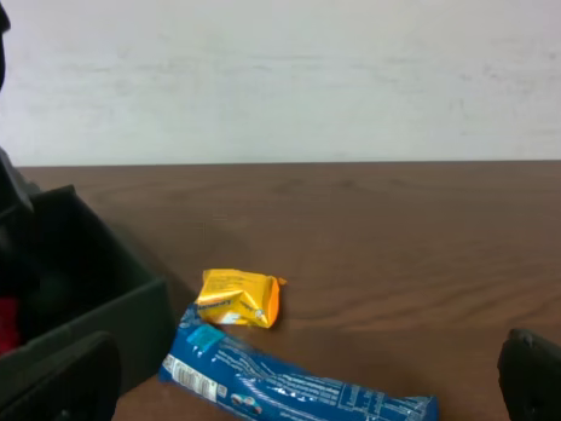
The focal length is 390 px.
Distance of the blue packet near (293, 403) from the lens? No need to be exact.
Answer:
22 centimeters
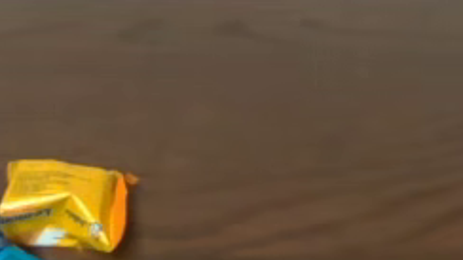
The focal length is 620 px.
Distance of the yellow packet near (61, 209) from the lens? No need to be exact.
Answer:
31 centimeters
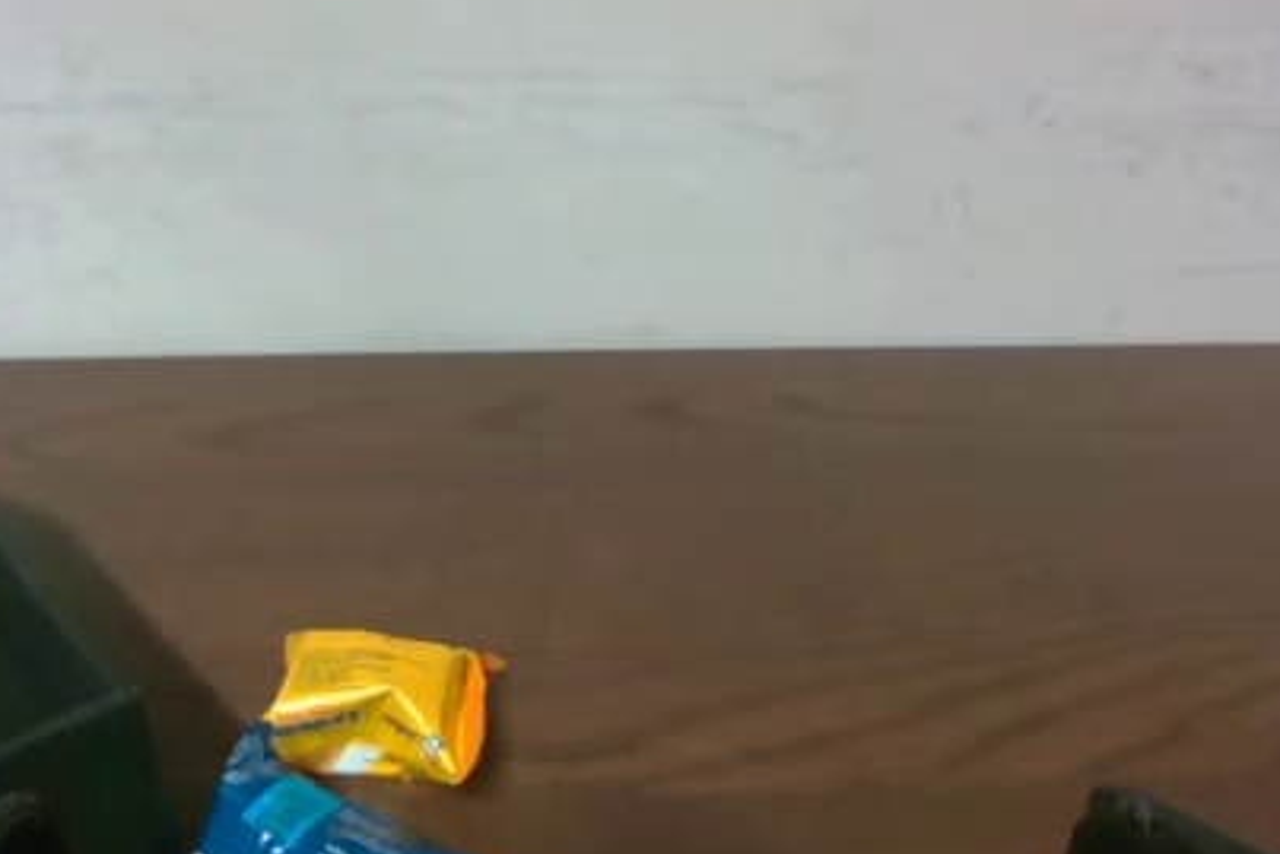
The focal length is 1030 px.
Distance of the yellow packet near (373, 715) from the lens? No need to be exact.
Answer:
31 centimeters
